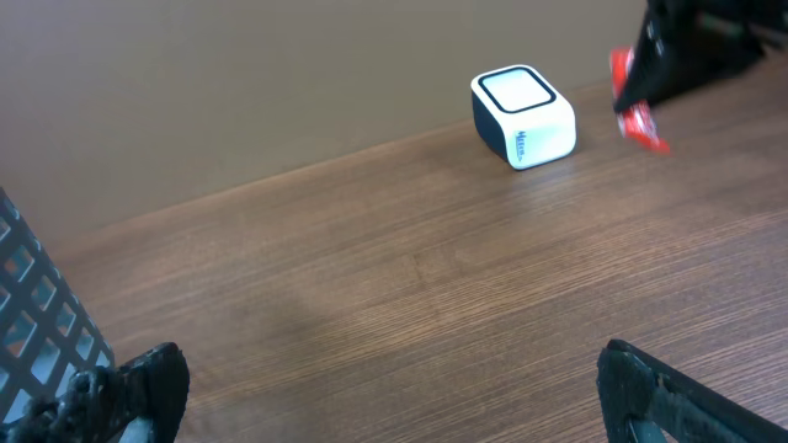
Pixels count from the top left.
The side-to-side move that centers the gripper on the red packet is 19.1 centimetres to the right.
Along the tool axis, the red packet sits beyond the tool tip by 24.7 centimetres.
